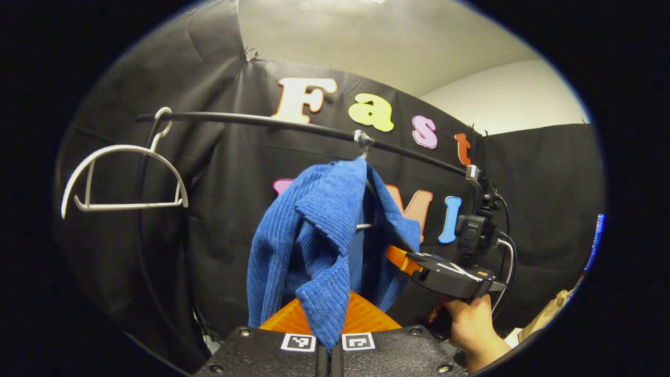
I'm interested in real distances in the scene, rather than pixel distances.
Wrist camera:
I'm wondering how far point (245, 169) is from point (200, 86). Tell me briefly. Estimated: 38.9 cm.
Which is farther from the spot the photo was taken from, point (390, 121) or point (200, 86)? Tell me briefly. My answer is point (390, 121).
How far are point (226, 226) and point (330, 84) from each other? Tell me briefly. About 78.7 cm.
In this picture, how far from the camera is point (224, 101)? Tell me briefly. 57.2 cm or so.
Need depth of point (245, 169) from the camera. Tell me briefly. 60.7 cm from the camera.
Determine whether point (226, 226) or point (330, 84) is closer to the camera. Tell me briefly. Going with point (226, 226).
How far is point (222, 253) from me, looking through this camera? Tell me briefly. Its depth is about 54.5 cm.
